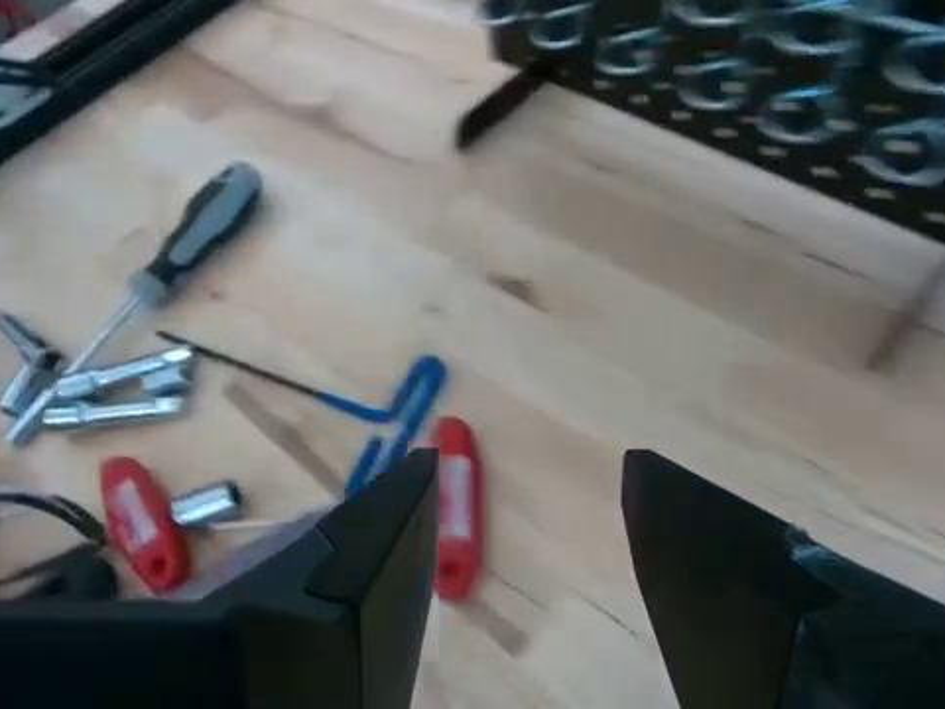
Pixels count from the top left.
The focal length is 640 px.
side shift to align with the black-handled screwdriver: Left: 159 millimetres.
the black-handled screwdriver distance along gripper axis: 287 millimetres.
